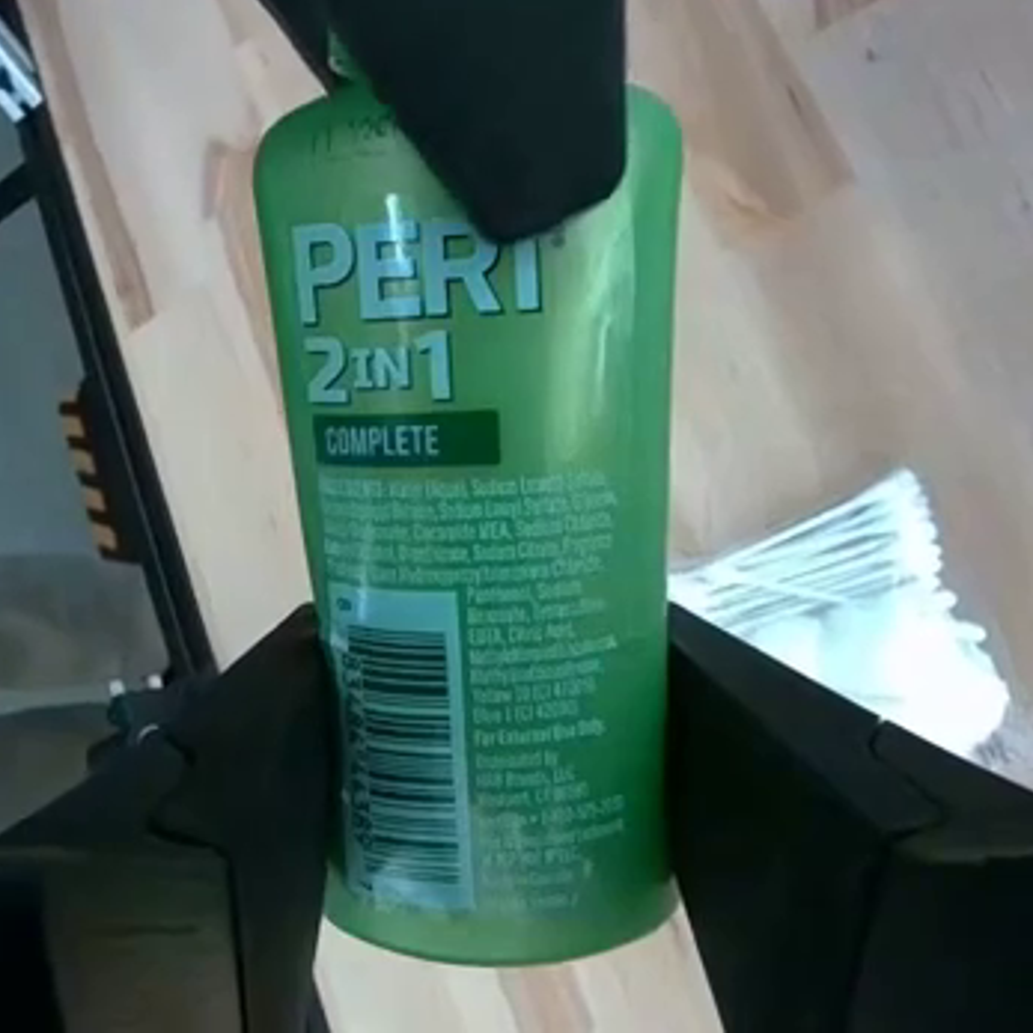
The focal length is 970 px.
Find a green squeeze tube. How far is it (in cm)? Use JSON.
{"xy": [474, 352], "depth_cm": 7.8}
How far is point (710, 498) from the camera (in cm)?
30.4
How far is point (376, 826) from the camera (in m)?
0.088
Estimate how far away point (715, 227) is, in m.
0.310
